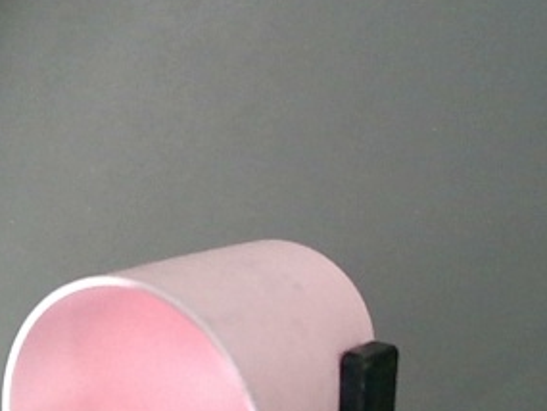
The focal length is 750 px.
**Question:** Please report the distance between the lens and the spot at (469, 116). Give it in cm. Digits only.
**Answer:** 55.0

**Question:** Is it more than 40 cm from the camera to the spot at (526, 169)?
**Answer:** Yes

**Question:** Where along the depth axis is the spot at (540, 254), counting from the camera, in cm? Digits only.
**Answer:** 58.3

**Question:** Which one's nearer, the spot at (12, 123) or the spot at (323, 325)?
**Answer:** spot at (323, 325)

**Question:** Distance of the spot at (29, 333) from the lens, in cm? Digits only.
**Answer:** 15.9

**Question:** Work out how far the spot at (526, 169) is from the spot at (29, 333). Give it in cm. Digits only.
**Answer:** 46.9

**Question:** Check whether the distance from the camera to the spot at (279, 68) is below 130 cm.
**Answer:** Yes

